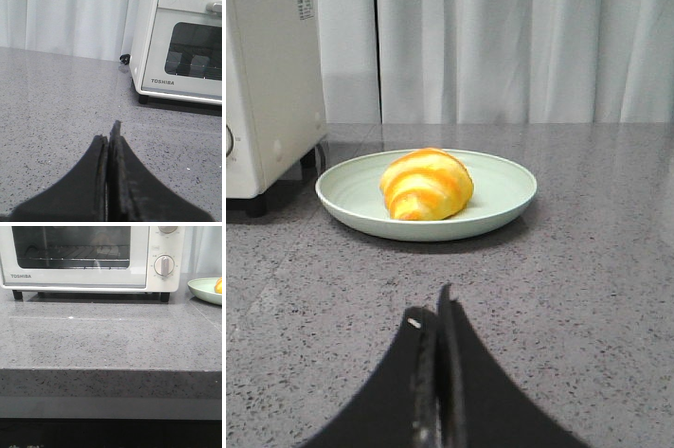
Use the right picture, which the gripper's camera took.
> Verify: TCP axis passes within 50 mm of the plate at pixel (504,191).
No.
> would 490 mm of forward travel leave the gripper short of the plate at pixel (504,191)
No.
